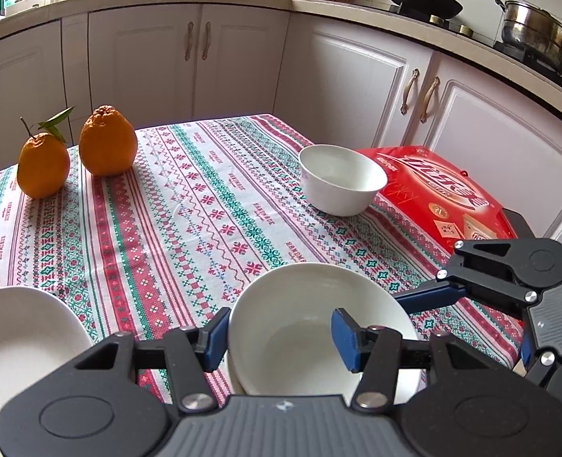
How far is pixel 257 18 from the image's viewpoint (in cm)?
90.6

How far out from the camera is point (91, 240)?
10.25 inches

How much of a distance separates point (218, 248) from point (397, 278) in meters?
0.19

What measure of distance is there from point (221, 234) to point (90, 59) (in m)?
0.84

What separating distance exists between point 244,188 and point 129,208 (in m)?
0.14

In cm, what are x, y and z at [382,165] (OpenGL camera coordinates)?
(18.4, 11.6, -51.1)

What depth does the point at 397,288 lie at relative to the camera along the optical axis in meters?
0.28

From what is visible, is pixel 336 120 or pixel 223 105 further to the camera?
pixel 223 105

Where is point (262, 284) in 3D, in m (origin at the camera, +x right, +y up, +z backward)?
(-0.010, -0.031, -0.161)

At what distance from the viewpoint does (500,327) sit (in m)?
0.26

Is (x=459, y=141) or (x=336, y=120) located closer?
(x=459, y=141)

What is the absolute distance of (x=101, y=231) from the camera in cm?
27.2

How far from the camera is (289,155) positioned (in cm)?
45.5

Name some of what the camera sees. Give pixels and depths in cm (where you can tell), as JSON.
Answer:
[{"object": "small deep white bowl", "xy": [342, 180]}, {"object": "wide white bowl", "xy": [300, 347], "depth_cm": 16.3}, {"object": "red gift box", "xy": [439, 200], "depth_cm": 46.7}, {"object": "patterned tablecloth", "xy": [193, 223], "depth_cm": 30.6}]

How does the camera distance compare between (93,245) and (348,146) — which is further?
(348,146)

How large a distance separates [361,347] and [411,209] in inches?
14.45

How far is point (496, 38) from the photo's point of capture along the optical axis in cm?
73.2

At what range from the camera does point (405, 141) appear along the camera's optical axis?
0.80m
